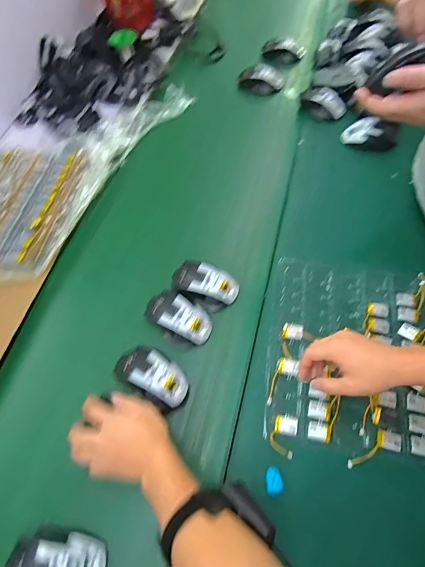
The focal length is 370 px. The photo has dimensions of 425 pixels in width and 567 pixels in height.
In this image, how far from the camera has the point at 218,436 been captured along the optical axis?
0.553m

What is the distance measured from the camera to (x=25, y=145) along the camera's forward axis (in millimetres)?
917

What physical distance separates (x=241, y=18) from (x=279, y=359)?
1431mm

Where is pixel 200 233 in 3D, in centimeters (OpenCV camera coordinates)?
(-2.6, -11.7, 84.8)

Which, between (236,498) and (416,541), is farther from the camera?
(416,541)

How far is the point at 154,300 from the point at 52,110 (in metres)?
0.632

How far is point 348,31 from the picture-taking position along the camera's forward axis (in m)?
1.045

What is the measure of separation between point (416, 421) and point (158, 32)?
1172mm

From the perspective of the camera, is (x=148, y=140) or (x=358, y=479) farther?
(x=148, y=140)

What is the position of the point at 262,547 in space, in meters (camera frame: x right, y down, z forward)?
(0.042, 0.218, 0.306)

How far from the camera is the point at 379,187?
0.737 metres

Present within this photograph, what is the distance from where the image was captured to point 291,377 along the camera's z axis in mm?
563

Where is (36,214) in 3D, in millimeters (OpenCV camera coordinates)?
(-339, -134, 727)

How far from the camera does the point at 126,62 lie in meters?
1.001

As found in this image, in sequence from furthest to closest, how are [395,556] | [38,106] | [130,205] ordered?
[38,106] > [130,205] > [395,556]

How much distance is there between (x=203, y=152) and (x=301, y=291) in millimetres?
431

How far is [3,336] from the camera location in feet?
2.264

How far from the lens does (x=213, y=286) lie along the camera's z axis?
0.621 metres

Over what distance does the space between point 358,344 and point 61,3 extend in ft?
3.890

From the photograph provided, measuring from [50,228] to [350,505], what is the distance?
2.168 ft

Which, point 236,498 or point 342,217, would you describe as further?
point 342,217

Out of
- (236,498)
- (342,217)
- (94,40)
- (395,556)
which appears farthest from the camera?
(94,40)

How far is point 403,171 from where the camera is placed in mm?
752
